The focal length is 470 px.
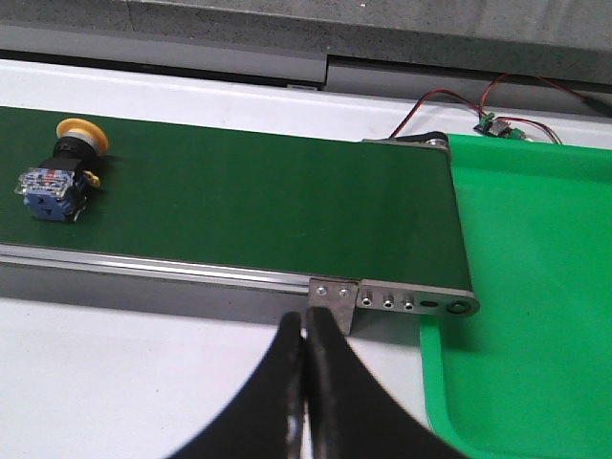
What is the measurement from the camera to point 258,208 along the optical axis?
1.129 ft

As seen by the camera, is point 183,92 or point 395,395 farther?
point 183,92

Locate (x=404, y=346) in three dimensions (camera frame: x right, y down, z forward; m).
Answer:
(0.071, 0.096, 0.354)

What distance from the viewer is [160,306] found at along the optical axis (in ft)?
1.21

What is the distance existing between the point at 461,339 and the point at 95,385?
266 mm

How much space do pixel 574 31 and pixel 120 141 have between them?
1.456 feet

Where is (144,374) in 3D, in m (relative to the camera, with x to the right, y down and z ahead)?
(-0.118, 0.111, 0.339)

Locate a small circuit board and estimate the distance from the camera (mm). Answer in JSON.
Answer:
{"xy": [498, 121], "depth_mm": 485}

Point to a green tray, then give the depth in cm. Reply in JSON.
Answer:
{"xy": [535, 287], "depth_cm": 37.9}

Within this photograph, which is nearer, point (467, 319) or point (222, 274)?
point (222, 274)

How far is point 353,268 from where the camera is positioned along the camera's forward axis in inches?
12.41

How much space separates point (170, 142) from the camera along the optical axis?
0.38m

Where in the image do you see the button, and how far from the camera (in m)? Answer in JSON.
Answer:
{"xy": [62, 169], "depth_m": 0.320}

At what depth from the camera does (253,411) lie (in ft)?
0.23

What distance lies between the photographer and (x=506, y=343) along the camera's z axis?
349 mm

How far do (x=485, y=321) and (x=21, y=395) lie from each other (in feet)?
1.11

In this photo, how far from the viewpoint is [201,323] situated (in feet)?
1.20

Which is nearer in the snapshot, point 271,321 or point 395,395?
point 395,395

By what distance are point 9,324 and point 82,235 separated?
10.7 centimetres

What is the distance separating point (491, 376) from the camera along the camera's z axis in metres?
0.33
